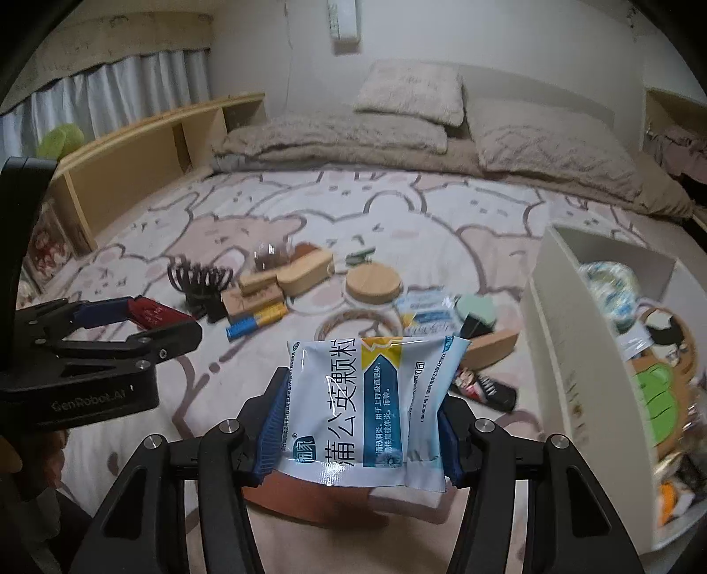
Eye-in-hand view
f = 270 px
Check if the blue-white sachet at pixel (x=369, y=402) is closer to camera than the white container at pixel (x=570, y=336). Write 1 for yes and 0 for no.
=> 1
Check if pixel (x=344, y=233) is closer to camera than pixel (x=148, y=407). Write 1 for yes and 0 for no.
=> 0
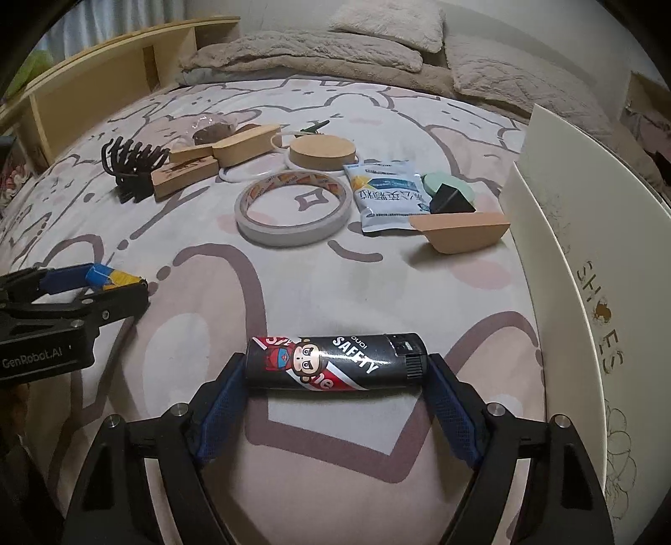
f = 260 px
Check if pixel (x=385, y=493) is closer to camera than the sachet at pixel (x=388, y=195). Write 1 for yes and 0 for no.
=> 1
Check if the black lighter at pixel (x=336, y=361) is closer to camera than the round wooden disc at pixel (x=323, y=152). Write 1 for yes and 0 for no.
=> 1
